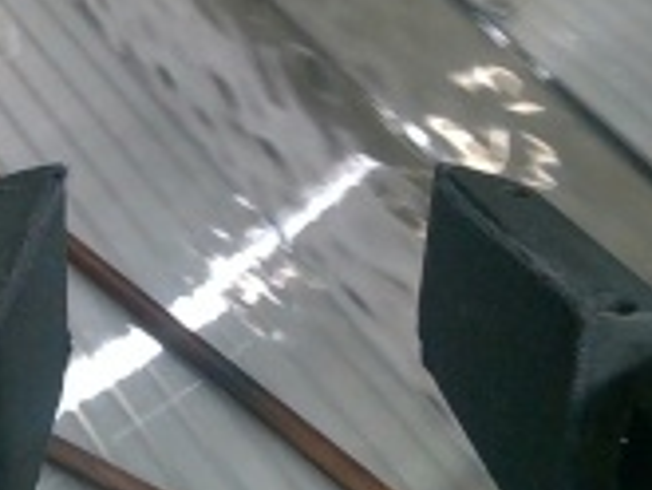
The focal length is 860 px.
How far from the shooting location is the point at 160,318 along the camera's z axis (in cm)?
21.4

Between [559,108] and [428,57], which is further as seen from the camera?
[428,57]

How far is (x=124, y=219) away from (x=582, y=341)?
0.17m

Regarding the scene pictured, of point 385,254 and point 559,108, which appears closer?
point 559,108

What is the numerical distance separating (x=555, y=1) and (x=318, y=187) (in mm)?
133

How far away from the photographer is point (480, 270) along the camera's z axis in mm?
93

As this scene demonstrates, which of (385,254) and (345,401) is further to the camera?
(345,401)

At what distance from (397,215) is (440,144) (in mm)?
37

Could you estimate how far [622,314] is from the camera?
77mm

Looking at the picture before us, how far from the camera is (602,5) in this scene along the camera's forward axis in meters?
0.29

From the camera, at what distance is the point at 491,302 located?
91 millimetres

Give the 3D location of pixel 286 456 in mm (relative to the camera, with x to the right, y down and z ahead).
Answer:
(-10, 49, 206)

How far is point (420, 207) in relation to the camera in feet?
0.57

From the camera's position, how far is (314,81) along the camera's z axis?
0.18 m

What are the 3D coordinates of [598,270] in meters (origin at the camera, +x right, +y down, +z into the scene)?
(0.024, 0.002, 0.083)

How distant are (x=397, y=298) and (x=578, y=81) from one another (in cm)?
11.4

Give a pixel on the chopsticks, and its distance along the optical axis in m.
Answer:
(163, 337), 0.213 m

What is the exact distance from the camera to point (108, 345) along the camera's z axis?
20.9 centimetres
